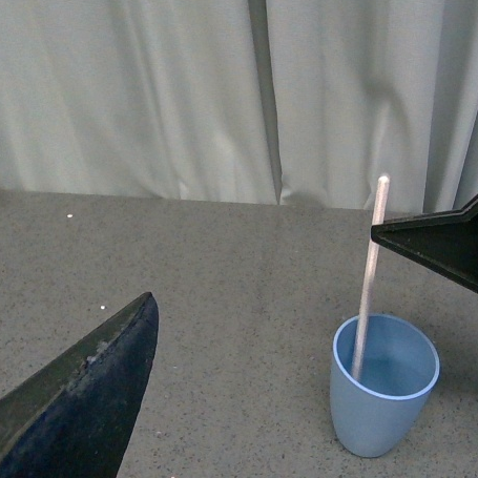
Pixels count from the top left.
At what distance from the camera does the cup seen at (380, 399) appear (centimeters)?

~28.4 centimeters

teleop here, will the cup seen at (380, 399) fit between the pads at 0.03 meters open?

No

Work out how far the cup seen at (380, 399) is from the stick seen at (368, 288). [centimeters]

~7.7 centimeters

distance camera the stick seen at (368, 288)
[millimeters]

~309 millimeters

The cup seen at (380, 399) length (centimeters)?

~11.6 centimeters

